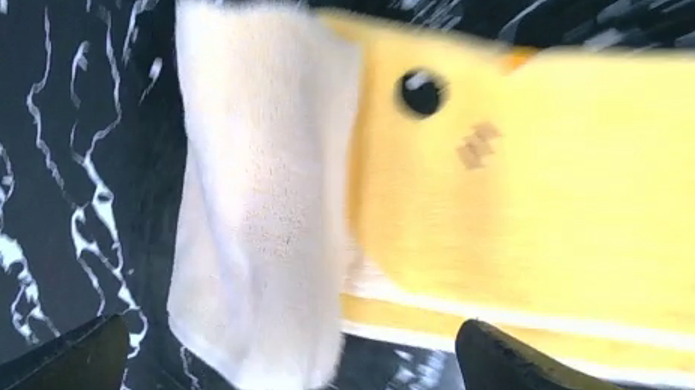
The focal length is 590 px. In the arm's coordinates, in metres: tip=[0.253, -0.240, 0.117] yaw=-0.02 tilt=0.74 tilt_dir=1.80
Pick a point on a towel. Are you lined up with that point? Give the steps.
Towel: pixel (575, 200)
Where the gripper would land if lowered vertically: (337, 283)
Gap right in the image ≈ 0.090 m
Gap up in the image ≈ 0.033 m
Image right, in the arm's axes = (cos(yaw), sin(yaw)) = (cos(-0.02), sin(-0.02)) = (1.000, -0.020)
Image up, in the arm's axes = (-sin(yaw), cos(yaw)) = (0.020, 1.000)
Move = gap right × image right + gap up × image up = 0.090 × (1.000, -0.020) + 0.033 × (0.020, 1.000) = (0.091, 0.031) m
Goal = tip + move = (0.253, -0.240) + (0.091, 0.031) = (0.344, -0.209) m
Length of the move = √(0.091² + 0.031²) = 0.096 m
Lined up (within 0.02 m)? 0.096 ≥ 0.02, so no
